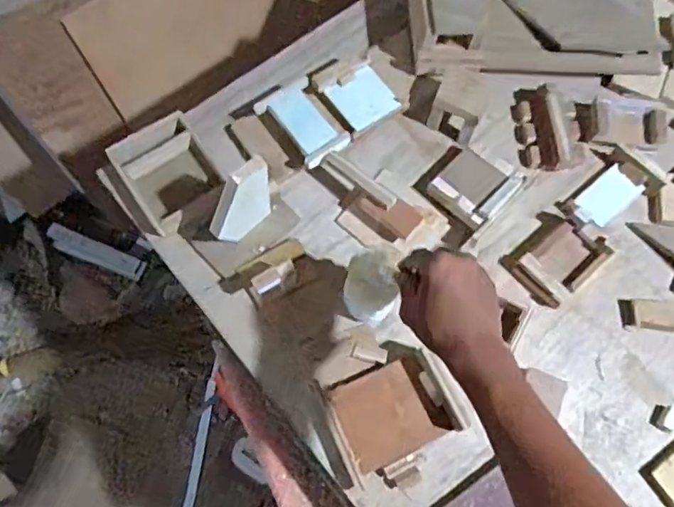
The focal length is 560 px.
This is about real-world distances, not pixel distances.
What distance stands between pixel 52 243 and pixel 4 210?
0.446 feet

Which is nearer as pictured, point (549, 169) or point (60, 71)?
point (549, 169)

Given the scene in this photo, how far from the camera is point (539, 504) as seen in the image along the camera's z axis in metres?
0.38

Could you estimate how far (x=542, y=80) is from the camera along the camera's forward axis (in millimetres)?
862

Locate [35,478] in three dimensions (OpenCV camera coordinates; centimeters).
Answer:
(-73.0, 54.3, 136.5)

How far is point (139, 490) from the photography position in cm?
134.3

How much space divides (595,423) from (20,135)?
1.31 meters

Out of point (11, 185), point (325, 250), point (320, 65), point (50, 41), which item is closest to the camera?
point (325, 250)

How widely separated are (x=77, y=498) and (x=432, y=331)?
1.22 metres

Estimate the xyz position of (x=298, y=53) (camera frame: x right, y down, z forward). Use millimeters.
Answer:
(-59, -307, 867)

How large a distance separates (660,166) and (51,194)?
4.404 feet

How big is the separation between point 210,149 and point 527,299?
1.554 ft

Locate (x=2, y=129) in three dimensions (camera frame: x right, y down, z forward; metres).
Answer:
(-0.753, -0.279, 1.269)

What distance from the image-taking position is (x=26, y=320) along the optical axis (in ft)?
4.73

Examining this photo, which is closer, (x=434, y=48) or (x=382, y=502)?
(x=382, y=502)

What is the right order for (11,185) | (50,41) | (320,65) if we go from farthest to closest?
(11,185)
(50,41)
(320,65)

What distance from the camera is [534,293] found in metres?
0.72

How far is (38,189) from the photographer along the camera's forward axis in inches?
55.43

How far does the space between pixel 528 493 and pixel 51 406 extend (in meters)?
1.34

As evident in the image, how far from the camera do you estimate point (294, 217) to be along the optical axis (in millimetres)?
761

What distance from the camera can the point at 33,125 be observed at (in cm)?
116.1

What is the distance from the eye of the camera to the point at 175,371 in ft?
4.70

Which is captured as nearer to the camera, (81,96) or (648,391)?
(648,391)
